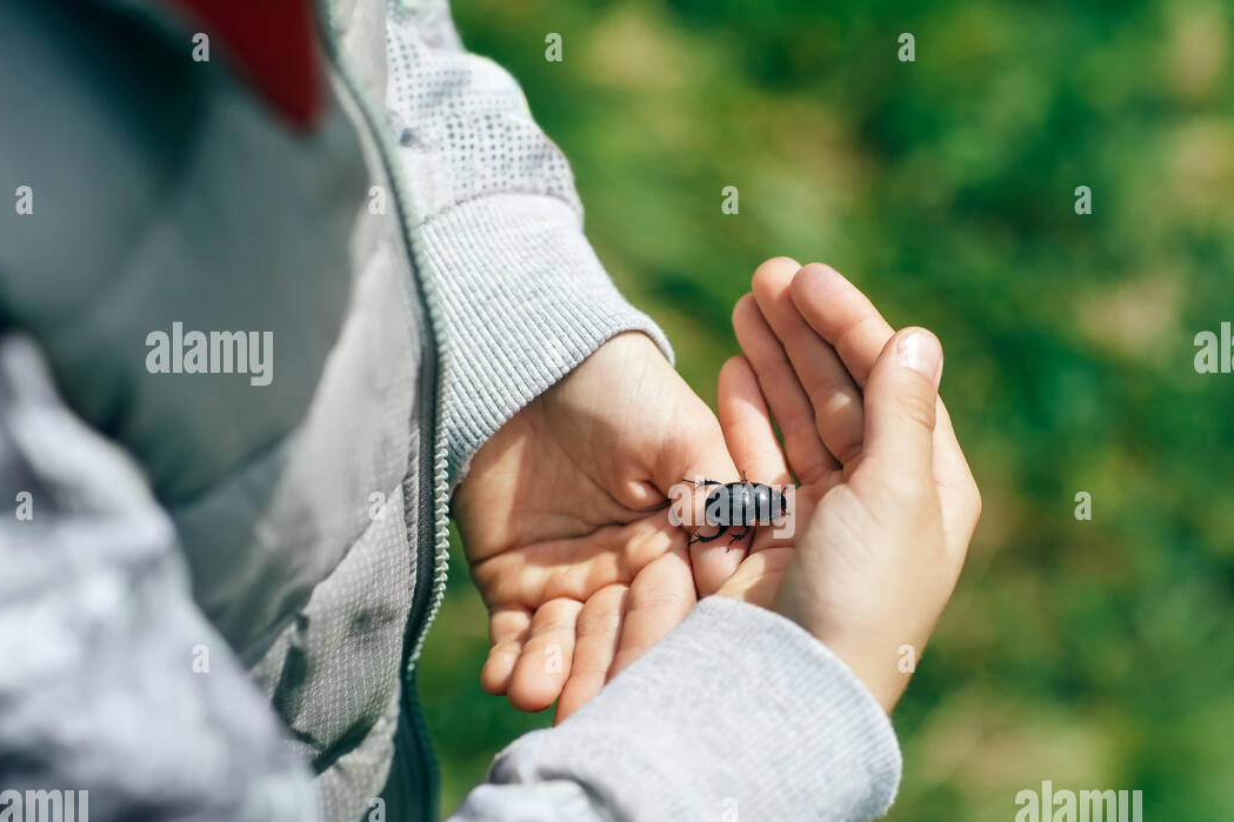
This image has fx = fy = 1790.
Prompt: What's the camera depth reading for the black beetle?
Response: 0.58 m.

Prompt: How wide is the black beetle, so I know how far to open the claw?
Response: 0.02 m.

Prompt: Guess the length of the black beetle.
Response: 0.03 m.

